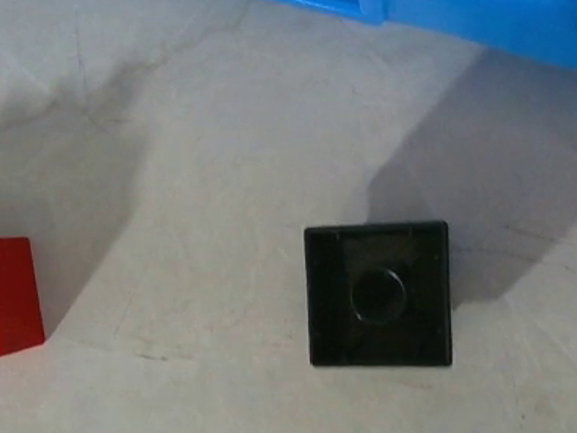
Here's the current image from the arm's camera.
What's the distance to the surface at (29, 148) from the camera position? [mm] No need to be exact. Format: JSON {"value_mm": 181}
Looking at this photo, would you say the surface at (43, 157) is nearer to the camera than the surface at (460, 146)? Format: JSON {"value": false}
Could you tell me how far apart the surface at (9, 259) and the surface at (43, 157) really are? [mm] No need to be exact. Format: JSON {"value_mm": 30}
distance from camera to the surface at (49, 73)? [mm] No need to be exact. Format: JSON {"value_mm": 179}
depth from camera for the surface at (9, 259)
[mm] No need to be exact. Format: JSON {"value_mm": 172}
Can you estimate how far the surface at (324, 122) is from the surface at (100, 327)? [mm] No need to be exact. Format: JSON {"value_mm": 86}
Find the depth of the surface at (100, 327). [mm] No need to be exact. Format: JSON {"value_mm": 174}
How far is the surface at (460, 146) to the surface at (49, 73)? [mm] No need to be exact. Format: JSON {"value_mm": 117}
